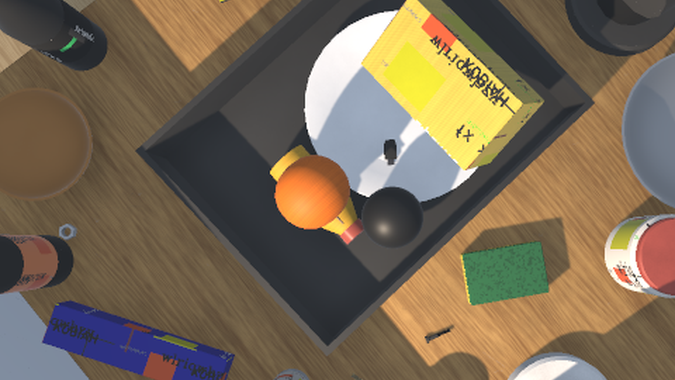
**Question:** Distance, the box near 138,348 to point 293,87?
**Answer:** Roughly 34.1 centimeters in a straight line.

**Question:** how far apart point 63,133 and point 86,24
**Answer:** About 13.2 centimeters, straight-line.

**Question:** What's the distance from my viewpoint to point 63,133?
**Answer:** Point 63,133 sits about 88.9 centimeters away.

